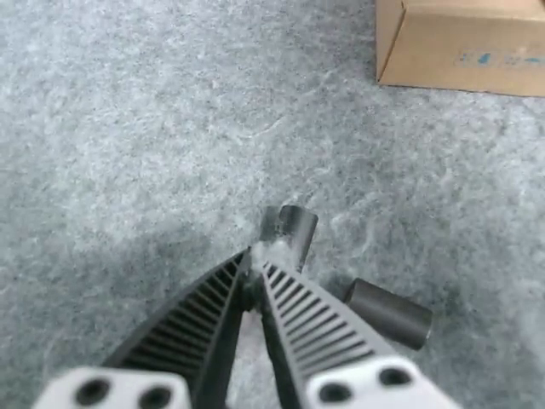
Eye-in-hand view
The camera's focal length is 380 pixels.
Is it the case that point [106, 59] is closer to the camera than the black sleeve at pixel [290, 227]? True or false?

false

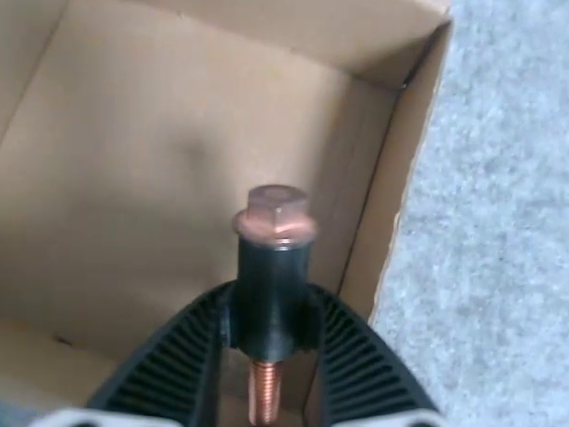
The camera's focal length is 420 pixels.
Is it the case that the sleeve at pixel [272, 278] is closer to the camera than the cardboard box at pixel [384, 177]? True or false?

true

